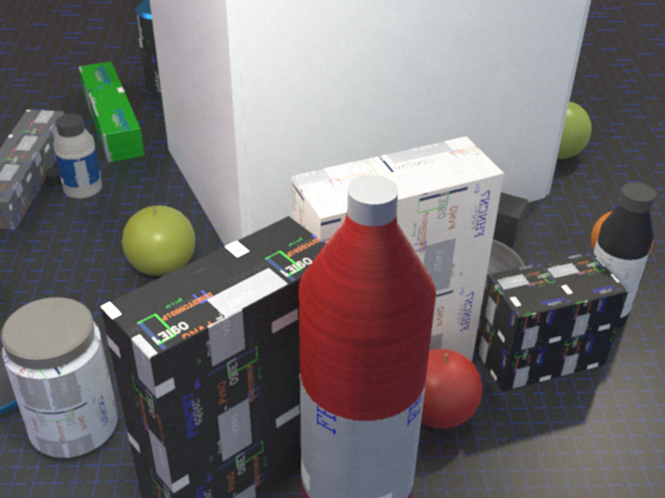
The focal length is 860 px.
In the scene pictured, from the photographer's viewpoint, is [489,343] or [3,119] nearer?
[489,343]

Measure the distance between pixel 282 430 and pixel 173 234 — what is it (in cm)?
28.3

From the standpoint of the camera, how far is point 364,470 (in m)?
0.60

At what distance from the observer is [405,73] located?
0.84m

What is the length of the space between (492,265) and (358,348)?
425 mm

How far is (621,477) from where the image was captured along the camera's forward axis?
724mm

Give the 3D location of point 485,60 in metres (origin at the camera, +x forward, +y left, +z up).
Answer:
(0.872, -0.154, 0.190)

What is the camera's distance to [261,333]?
59.5cm

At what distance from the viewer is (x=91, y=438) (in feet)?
2.37

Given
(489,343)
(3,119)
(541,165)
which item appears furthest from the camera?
(3,119)

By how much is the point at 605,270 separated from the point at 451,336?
15.3cm

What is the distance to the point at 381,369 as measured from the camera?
1.768 ft

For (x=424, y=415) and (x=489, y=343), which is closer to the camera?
(x=424, y=415)

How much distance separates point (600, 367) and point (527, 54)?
1.069 ft

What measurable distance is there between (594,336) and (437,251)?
19.2 cm

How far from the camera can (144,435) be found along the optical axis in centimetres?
61.5

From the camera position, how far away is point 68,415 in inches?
27.30

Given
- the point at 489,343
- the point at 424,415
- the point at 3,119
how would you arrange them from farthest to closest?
the point at 3,119
the point at 489,343
the point at 424,415

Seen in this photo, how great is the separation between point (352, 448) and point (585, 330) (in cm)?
29.4

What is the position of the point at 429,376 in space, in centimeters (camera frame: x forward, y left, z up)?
(72.9, -8.2, -10.8)

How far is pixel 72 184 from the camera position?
1.01 metres

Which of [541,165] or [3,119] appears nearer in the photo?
[541,165]

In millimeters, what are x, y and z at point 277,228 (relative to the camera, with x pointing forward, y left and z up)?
(636, 41, 15)
